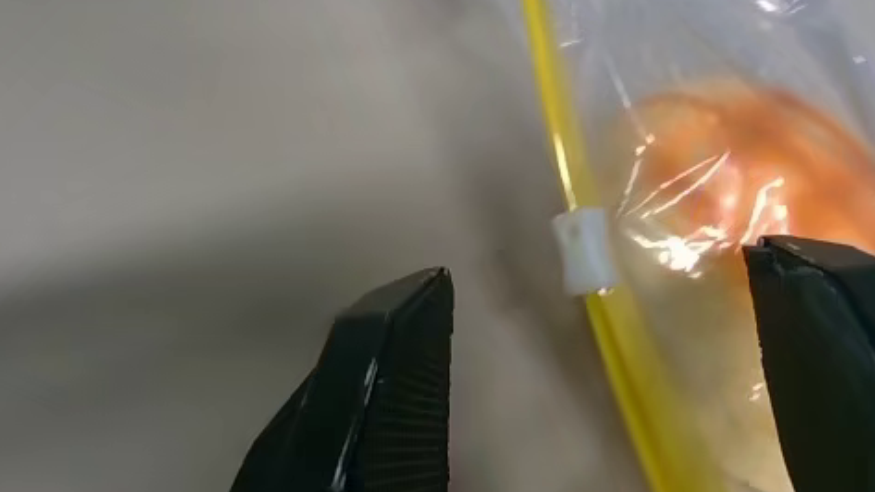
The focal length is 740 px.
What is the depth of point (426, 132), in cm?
14.2
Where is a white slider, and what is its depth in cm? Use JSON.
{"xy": [583, 250], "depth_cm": 12.0}
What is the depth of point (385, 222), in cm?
12.5
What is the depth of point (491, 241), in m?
0.134
